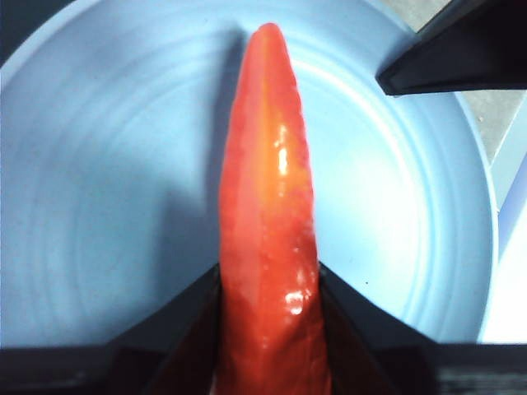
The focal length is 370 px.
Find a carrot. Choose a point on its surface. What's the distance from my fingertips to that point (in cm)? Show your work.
Where the fingertips would meet: pixel (269, 273), depth ≈ 13.3 cm
Carrot: pixel (270, 239), depth ≈ 10.5 cm
Ahead = object depth - fingertip depth = 10.5 - 13.3 = -2.8 cm
Right of the fingertips ≈ 0.0 cm
Down from the fingertips ≈ -1.5 cm
Total distance = sqrt(ahead^2 + right^2 + down^2) = sqrt((-2.8)^2 + 0.0^2 + (-1.5)^2) = 3.2 cm
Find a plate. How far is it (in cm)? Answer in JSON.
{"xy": [107, 206], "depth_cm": 13.8}
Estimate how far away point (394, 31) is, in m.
0.154
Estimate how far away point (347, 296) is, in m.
0.102
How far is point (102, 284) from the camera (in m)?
0.136
